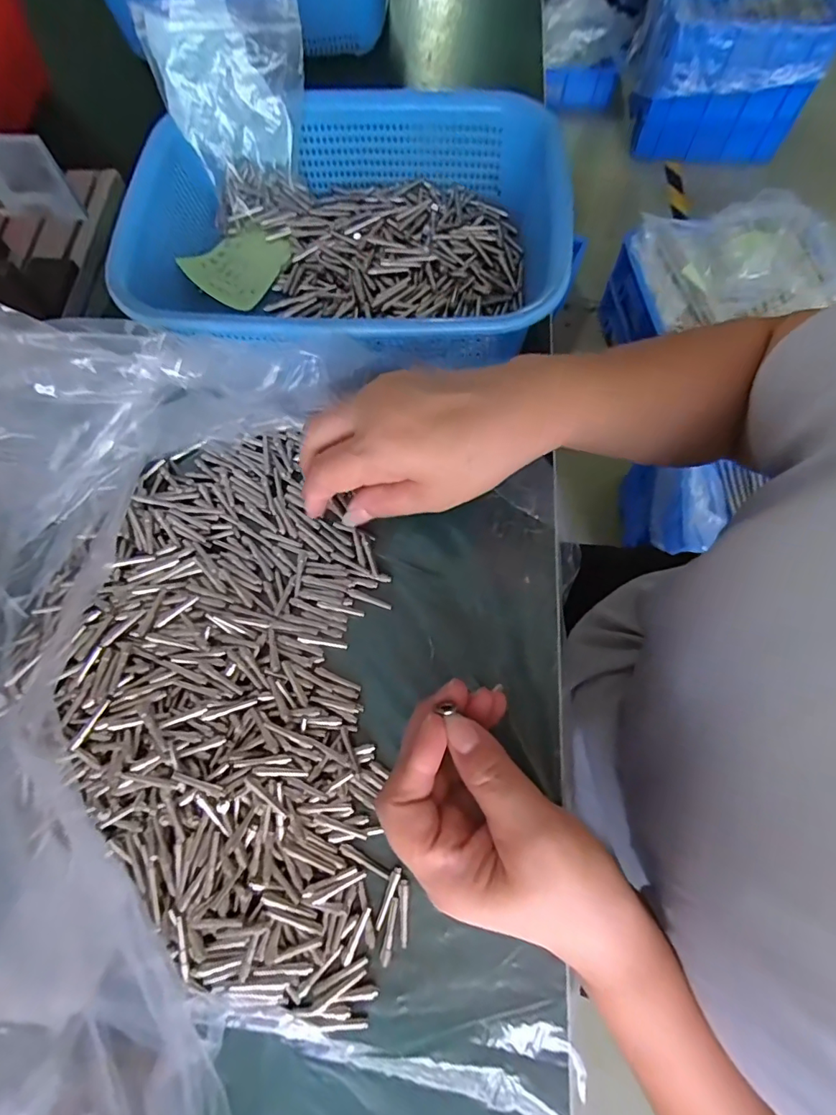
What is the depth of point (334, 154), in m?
0.320
